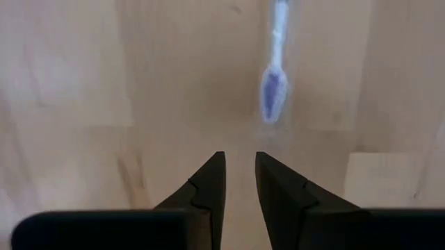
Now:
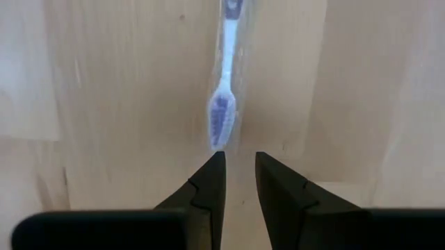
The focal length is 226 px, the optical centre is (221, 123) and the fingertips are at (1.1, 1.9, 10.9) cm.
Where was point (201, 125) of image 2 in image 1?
[255, 100]
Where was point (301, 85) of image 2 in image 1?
[349, 59]
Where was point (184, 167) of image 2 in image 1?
[241, 141]
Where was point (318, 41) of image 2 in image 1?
[366, 14]
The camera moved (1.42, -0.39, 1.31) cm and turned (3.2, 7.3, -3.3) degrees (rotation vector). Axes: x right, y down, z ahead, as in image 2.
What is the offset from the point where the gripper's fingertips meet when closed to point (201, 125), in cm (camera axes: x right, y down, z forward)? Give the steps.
Match in image 1: (255, 100)
Lens distortion: small
Corrected for the turn = (255, 100) rotated by (-3.2, -7.3, 3.3) degrees = (227, 114)
Shift in x = 227 - 201 = 26 px
Pixels from centre = 227 - 221 = 6 px
Depth = (focal length × move right - pixels from centre × move ahead) / shift = (226 × 1.42 - 6 × 1.31) / 26 = (320.92 - 7.86) / 26 = 313.06 / 26 = 12.0 cm
Right of the camera = (x - centre x) × depth / focal length = (201 - 221) × 12.0 / 226 = -1.1 cm
Down from the camera = (y - centre y) × depth / focal length = (125 - 123) × 12.0 / 226 = 0.1 cm
From the fingertips = (right, down, depth) - fingertips = (-1.1, 0.1, 12.0) - (1.1, 1.9, 10.9) = (-2.2, -1.8, 1.1) cm
Between the fingers? no
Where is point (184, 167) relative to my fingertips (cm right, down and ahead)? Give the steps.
Match in image 1: (241, 141)
Lens distortion: small
Corrected for the turn = (241, 141) rotated by (-3.2, -7.3, 3.3) degrees = (211, 154)
Shift in x = 211 - 184 = 27 px
Pixels from centre = 211 - 221 = -10 px
Depth = (focal length × move right - pixels from centre × move ahead) / shift = (226 × 1.42 - (-10) × 1.31) / 27 = (320.92 - (-13.1)) / 27 = 334.02 / 27 = 12.4 cm
Right of the camera = (x - centre x) × depth / focal length = (184 - 221) × 12.4 / 226 = -2.0 cm
Down from the camera = (y - centre y) × depth / focal length = (167 - 123) × 12.4 / 226 = 2.4 cm
From the fingertips = (right, down, depth) - fingertips = (-2.0, 2.4, 12.4) - (1.1, 1.9, 10.9) = (-3.1, 0.5, 1.5) cm
Between the fingers? maybe
